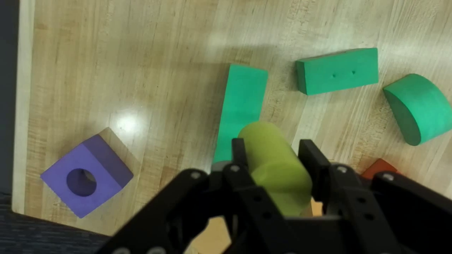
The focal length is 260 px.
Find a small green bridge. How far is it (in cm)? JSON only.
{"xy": [339, 72], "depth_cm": 27.4}
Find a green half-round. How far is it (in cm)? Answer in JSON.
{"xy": [418, 109], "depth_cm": 27.6}
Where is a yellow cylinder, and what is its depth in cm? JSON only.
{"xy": [277, 158], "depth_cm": 14.6}
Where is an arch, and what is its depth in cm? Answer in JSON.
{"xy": [243, 99], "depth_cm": 24.6}
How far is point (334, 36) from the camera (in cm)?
30.0
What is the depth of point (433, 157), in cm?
32.9
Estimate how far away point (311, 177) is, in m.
0.147
